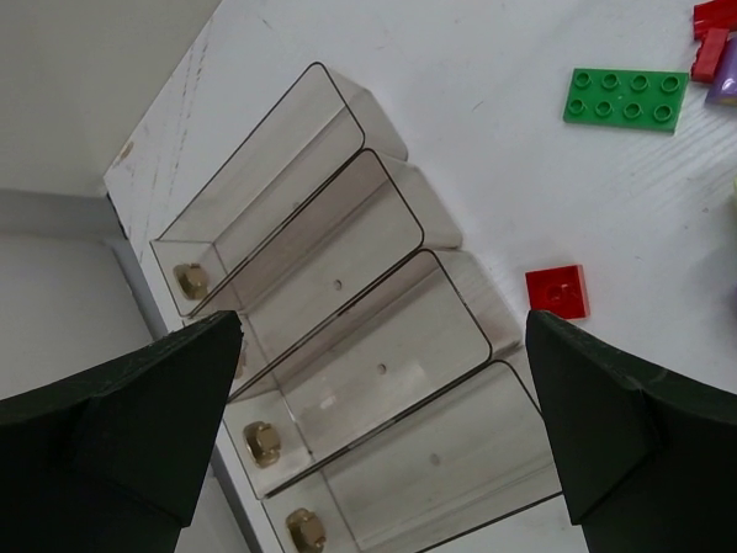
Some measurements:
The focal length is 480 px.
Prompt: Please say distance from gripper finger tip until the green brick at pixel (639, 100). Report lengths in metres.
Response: 0.224 metres

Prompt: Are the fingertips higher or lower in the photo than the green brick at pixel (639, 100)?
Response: lower

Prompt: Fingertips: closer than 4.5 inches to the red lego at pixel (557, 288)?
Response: no

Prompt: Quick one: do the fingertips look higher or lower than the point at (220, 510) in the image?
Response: higher

